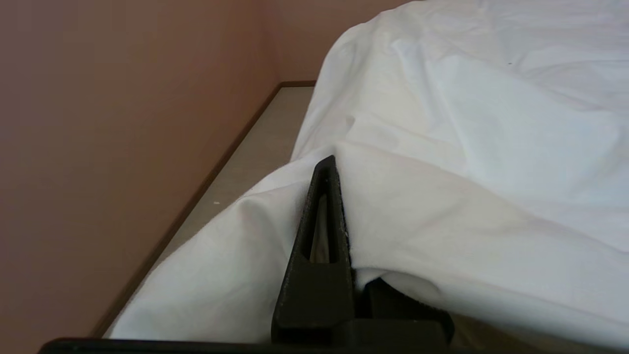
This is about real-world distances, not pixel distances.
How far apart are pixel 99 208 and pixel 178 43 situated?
700 mm

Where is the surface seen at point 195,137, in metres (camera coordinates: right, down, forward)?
(-0.535, -0.191, 1.429)

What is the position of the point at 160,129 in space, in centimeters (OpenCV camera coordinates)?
(-59.5, -19.9, 122.7)

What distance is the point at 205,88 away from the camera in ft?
4.803

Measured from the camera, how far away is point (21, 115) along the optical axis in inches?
31.02

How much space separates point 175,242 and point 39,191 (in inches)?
20.79

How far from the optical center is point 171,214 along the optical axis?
1.324 meters

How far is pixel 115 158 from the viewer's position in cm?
105.1

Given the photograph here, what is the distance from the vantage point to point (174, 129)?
1.302 metres

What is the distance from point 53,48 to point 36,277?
0.611m

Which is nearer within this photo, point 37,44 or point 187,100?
point 37,44

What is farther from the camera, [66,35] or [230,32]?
[230,32]

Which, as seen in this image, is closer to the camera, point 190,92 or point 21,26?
point 21,26

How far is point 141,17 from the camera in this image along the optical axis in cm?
109.8

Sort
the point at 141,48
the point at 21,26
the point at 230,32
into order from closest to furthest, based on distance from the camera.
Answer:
the point at 21,26 < the point at 141,48 < the point at 230,32

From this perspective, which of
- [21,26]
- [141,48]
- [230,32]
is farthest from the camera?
[230,32]

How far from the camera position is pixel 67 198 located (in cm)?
91.1

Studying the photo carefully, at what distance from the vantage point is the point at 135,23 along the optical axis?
107.9cm

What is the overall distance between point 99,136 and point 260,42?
46.85 inches

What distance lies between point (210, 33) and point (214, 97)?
0.281 metres

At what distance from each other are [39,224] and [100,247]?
0.689ft

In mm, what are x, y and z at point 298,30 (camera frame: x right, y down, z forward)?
(-102, -909, 1939)

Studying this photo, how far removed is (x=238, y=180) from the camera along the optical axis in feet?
5.174
